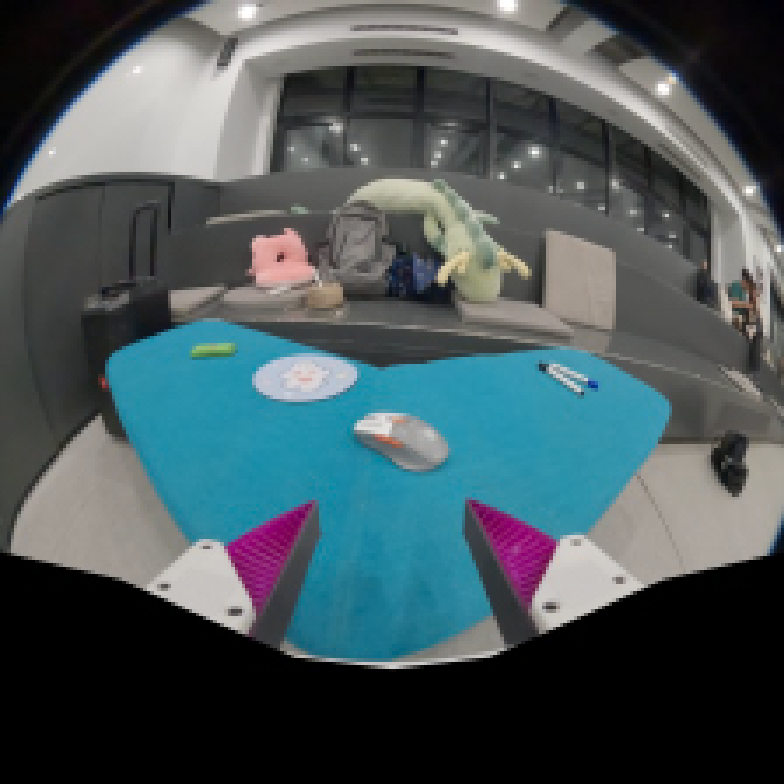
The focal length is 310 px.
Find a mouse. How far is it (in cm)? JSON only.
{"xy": [411, 442], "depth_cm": 35.3}
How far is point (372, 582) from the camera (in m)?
0.224
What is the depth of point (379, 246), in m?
1.220
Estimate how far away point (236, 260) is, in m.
1.367
